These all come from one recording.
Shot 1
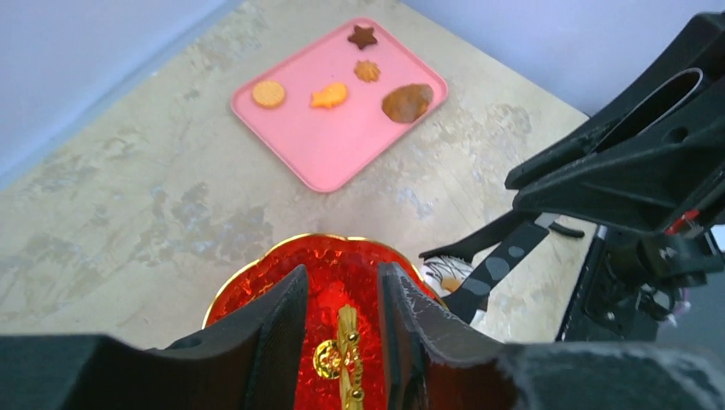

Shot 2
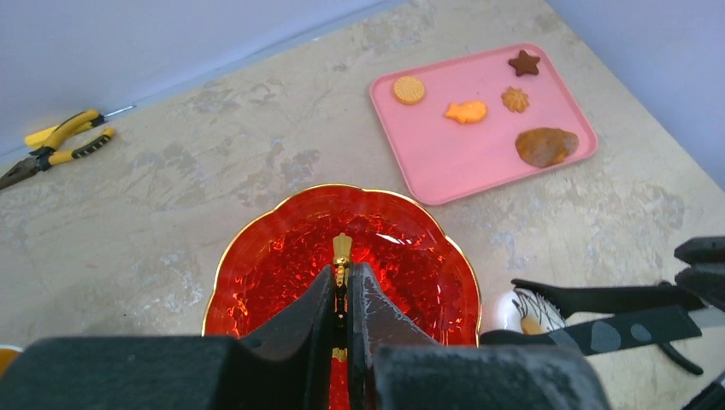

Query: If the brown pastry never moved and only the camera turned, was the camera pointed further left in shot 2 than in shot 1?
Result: Yes
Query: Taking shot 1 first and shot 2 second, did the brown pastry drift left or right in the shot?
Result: Right
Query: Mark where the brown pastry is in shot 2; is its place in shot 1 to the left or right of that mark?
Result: Left
